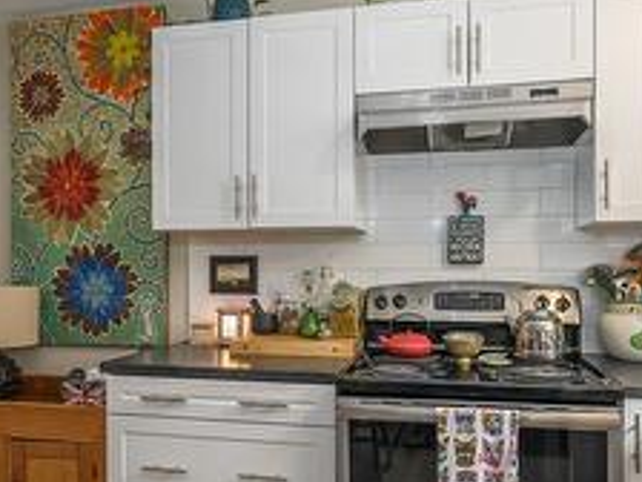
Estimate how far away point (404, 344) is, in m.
2.361
